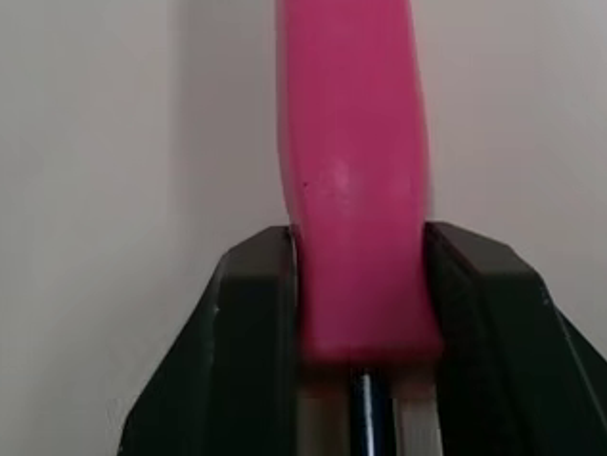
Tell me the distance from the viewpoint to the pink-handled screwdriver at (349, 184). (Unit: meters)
0.092 meters.
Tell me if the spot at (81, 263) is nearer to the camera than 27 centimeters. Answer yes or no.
Yes.
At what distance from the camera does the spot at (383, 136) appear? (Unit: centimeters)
9.5 centimeters.
